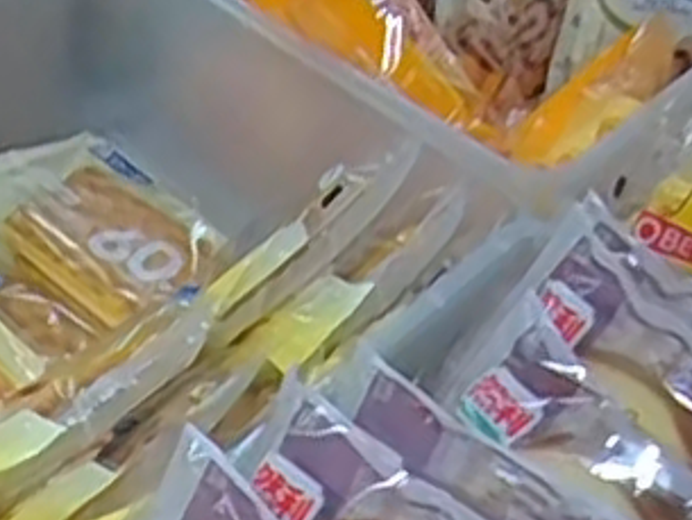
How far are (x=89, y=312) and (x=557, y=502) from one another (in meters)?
0.263

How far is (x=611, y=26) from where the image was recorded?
0.563 meters

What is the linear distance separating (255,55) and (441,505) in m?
0.255

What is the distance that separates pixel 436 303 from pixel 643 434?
9.9 centimetres

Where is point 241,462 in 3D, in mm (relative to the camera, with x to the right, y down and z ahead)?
(-33, 64, 401)

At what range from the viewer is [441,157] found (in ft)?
1.706

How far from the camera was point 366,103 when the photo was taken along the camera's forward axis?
1.776 ft

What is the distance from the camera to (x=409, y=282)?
51.4 centimetres

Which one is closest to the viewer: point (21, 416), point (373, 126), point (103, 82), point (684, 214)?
point (21, 416)

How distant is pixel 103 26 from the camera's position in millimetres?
618

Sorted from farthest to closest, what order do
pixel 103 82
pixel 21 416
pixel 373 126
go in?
pixel 103 82 > pixel 373 126 > pixel 21 416

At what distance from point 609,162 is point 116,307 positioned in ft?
0.751

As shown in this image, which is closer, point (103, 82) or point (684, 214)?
point (684, 214)

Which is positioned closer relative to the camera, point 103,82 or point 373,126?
point 373,126

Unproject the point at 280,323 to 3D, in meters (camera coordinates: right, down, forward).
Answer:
(-0.025, 0.024, 0.479)

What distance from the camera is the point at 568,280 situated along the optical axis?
1.461ft

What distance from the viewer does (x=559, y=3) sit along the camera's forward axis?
23.22 inches

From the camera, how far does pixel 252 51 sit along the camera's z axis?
569mm

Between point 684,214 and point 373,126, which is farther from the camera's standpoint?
point 373,126

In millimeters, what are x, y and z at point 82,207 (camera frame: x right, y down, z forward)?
(-126, -25, 603)

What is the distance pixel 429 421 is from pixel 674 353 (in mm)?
90

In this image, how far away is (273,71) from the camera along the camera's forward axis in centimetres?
56.8

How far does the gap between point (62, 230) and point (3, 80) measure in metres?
0.091
